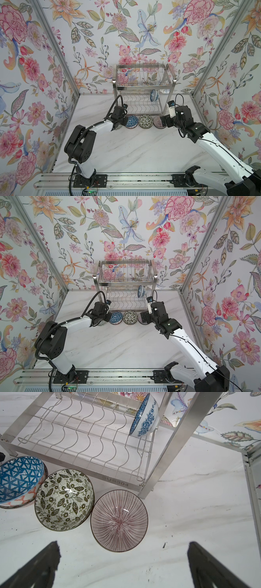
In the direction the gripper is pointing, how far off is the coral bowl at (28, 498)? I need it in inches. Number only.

6.1

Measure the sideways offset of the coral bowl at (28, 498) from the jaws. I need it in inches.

7.3 to the left

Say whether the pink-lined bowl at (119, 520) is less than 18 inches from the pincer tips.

Yes

